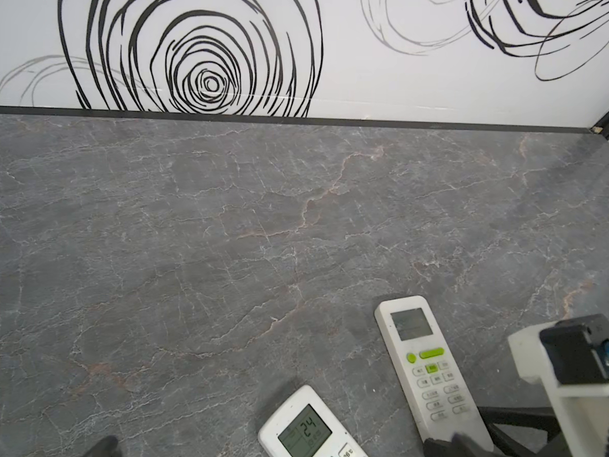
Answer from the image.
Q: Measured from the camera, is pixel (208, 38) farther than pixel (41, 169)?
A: yes
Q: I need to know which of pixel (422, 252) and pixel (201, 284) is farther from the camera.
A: pixel (422, 252)
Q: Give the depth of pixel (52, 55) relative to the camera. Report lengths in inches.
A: 16 in
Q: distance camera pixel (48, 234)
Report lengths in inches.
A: 12 in
